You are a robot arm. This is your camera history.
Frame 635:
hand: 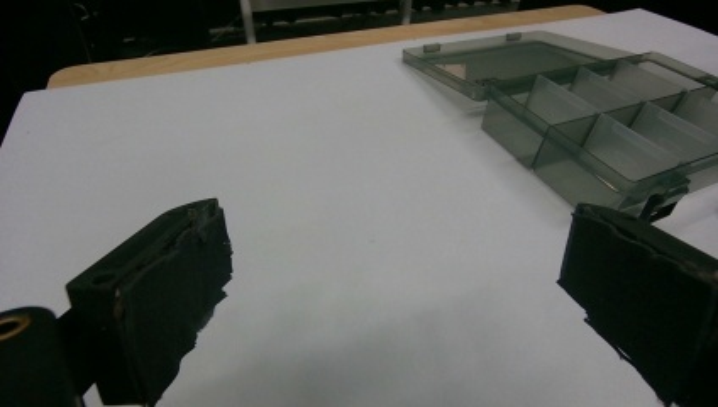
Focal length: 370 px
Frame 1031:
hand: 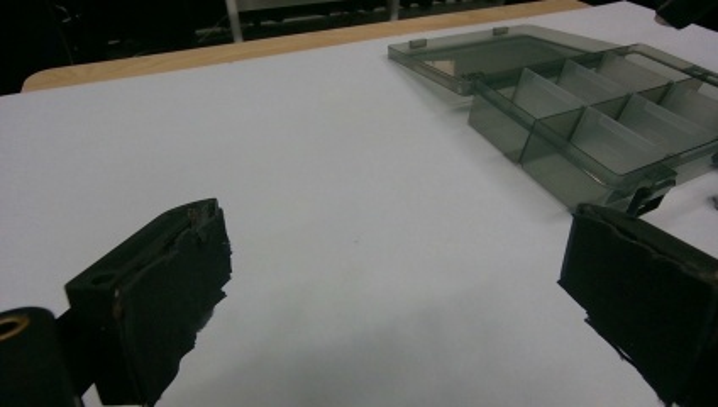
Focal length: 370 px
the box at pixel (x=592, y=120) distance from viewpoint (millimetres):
258
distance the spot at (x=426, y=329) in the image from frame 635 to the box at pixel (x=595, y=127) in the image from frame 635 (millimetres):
201
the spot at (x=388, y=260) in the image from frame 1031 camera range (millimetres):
211
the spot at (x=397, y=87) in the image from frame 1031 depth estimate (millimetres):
351
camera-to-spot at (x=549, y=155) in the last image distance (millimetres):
244
